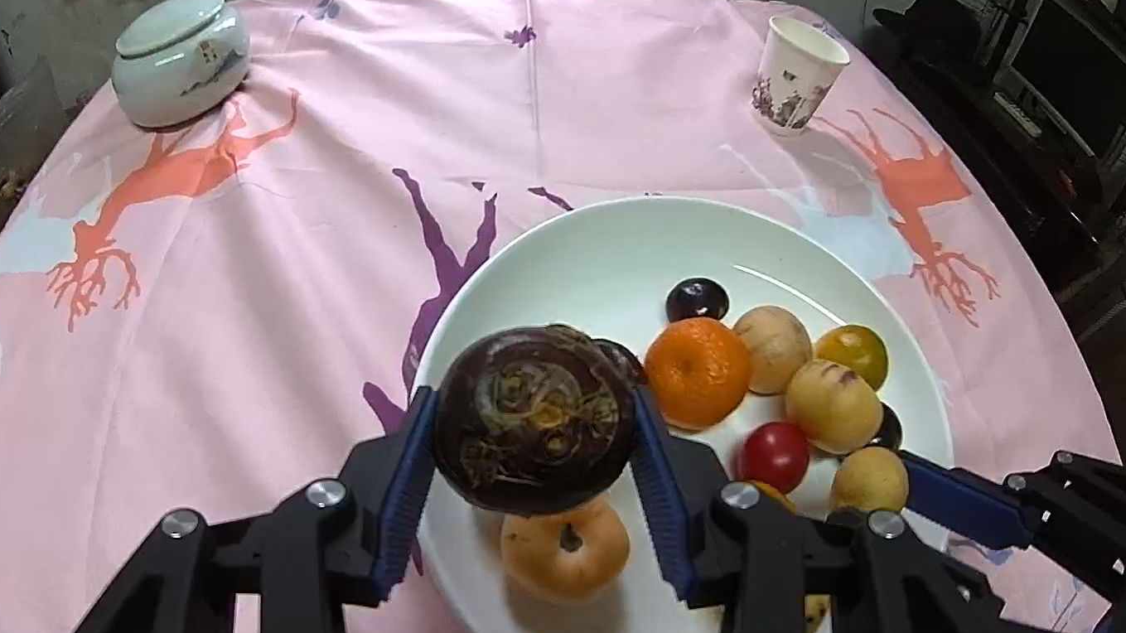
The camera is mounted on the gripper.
> If the arm drove the camera straight at either of the dark wrinkled fruit @ (533,423) or the pale ceramic jar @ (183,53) at the same speed, which would leave more time to stop before impact?
The pale ceramic jar.
> If a bug swapped left and right in a detector, which object would it wrongly call the right one, the dark wrinkled fruit @ (533,423) or the patterned paper cup?
The dark wrinkled fruit.
> If the dark round fruit @ (698,297) were pulled directly toward the pale ceramic jar, would it move to the left or right in the image?
Left.
> Which way would a fan aimed from the pale ceramic jar at the dark round fruit @ (698,297) push the air, right or left as seen by the camera?
Right.
> If the gripper drifted off the dark wrinkled fruit @ (533,423) and ended up over the patterned paper cup, which way did it drift, right or left?
Right.
> A gripper starting at the camera moves straight at a fixed speed. Which of the dark wrinkled fruit @ (533,423) or the pale ceramic jar takes less time to reach?
The dark wrinkled fruit.
